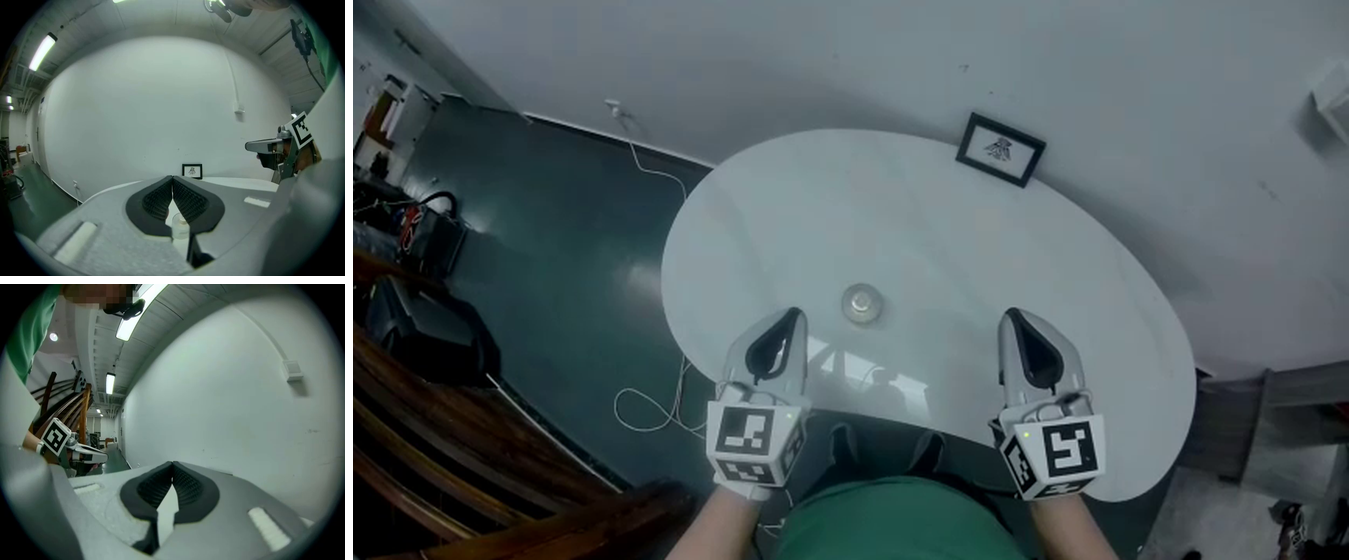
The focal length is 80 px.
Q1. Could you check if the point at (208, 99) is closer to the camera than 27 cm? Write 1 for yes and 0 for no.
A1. 0

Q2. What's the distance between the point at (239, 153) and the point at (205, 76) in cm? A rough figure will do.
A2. Just about 74 cm.

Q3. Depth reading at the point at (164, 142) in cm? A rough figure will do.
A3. Close to 58 cm.

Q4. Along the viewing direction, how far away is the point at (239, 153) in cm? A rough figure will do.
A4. The camera is 59 cm from the point at (239, 153).

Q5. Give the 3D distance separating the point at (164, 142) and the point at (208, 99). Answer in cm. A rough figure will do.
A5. Roughly 48 cm in a straight line.

